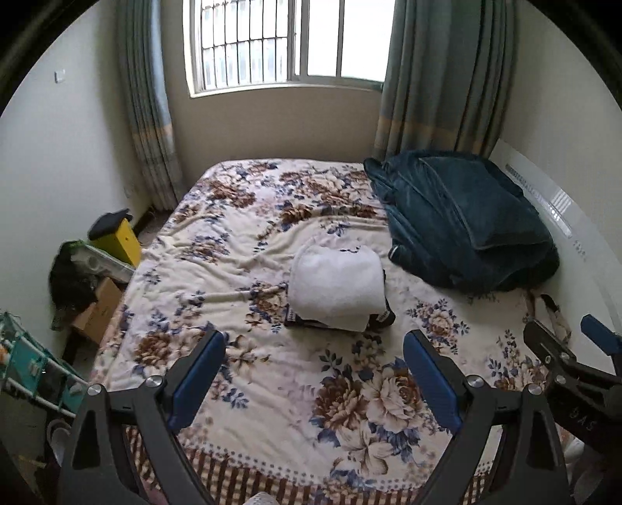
Can you tell how much farther the camera is from the yellow box at 120,241 than from the folded white garment at 337,285? -> around 58.0 cm
Can you tell how much farther the camera is from pixel 395,168 than from the floral bed cover at 241,272? -> around 30.7 cm
Can you tell how much farther the camera is from pixel 351,93 than from pixel 390,422? -> around 78.3 cm
Can you tell how much farther the camera is from pixel 341,122 than from pixel 305,441? -> around 98.6 cm
